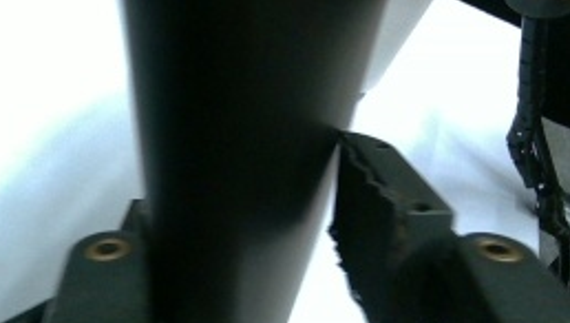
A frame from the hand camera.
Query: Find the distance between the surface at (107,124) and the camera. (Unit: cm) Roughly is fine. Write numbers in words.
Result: twenty-five centimetres
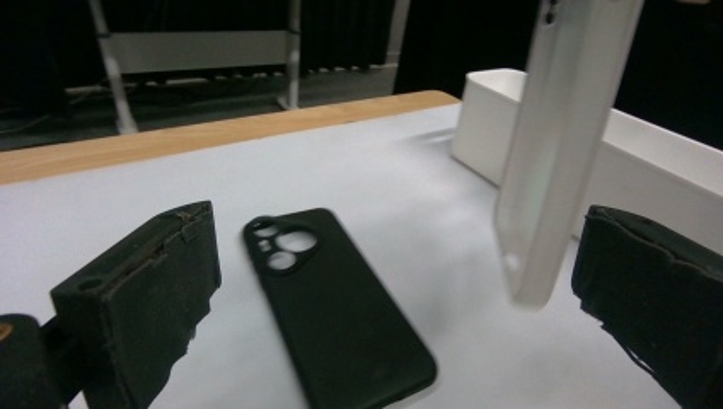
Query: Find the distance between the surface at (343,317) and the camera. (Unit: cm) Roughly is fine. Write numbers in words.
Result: twenty-three centimetres
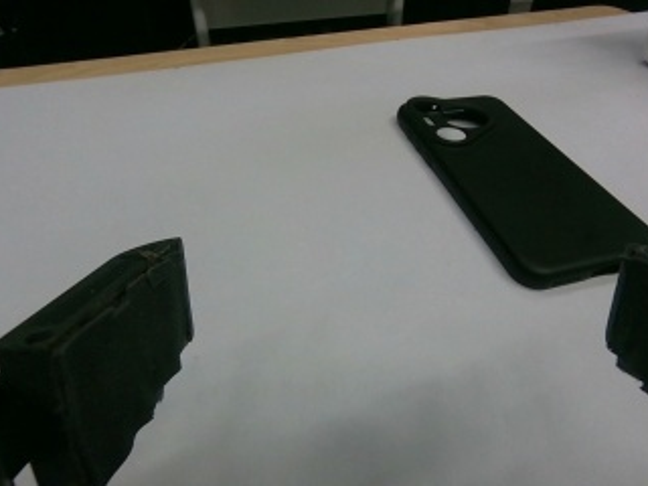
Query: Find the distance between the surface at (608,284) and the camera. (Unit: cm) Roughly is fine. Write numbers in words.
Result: eighteen centimetres
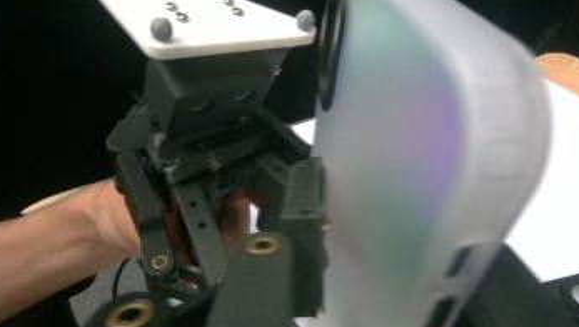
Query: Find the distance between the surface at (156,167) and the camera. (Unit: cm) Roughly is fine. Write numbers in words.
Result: sixteen centimetres
